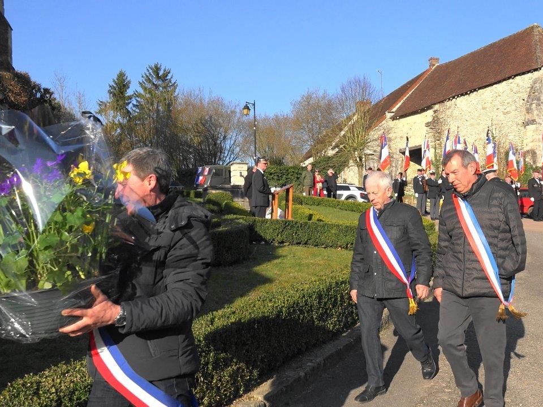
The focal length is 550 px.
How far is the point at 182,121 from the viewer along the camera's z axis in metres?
46.1

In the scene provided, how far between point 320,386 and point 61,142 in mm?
3673

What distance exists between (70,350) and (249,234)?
6.26 meters

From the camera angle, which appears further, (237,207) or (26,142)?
(237,207)

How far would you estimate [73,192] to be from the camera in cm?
206

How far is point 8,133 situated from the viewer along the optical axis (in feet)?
6.73

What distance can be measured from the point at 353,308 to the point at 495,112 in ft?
106

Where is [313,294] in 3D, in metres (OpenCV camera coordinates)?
(0.44, 0.95, 5.75)

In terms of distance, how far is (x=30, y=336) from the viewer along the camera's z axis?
2.04 meters

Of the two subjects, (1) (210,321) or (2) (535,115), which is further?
(2) (535,115)

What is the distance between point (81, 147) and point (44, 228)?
15.7 inches

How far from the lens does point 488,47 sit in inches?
1590

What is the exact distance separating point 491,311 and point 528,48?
3551cm

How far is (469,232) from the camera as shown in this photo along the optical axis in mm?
4240

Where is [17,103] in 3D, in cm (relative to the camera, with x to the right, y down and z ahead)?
(-1078, -425, 2383)

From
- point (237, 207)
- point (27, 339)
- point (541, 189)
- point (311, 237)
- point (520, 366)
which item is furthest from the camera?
point (541, 189)

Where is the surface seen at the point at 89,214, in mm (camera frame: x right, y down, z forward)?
(-675, 41, 2071)

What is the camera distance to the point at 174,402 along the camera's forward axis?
2343 mm

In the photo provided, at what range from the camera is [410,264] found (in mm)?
4901

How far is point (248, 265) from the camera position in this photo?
372 inches

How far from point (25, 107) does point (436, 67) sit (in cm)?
3550

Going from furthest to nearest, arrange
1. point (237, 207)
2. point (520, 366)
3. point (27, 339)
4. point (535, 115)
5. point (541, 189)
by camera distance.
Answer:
1. point (535, 115)
2. point (541, 189)
3. point (237, 207)
4. point (520, 366)
5. point (27, 339)

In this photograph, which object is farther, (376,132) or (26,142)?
(376,132)
